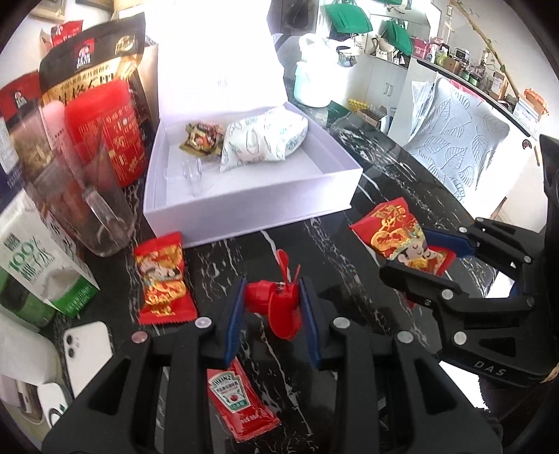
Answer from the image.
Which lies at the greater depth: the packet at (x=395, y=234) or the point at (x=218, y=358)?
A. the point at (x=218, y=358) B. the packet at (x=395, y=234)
B. the packet at (x=395, y=234)
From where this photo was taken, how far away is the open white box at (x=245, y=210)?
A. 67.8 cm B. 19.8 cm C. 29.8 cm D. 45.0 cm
B. 19.8 cm
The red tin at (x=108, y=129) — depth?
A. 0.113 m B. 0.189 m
B. 0.189 m
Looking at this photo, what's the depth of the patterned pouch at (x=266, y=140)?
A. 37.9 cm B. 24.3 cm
B. 24.3 cm
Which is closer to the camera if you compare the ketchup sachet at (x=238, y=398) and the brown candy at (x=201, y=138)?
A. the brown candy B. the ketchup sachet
B. the ketchup sachet
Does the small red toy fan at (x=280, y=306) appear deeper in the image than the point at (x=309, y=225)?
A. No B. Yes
A. No
